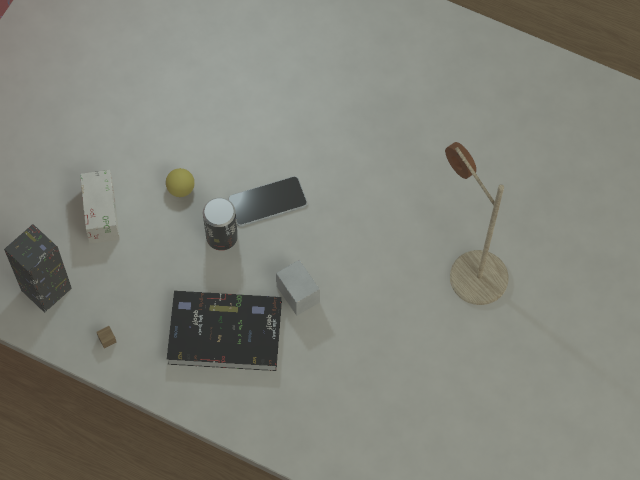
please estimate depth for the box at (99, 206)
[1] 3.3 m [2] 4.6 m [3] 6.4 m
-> 1
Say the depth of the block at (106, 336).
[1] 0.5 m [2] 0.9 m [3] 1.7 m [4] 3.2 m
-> 4
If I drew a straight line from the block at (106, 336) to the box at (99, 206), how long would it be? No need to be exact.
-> 0.3 m
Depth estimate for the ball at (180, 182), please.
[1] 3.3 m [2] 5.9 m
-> 1
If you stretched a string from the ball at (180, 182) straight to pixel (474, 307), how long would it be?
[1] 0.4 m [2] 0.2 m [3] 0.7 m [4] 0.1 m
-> 3
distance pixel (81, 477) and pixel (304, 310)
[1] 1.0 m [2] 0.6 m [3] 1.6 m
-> 1
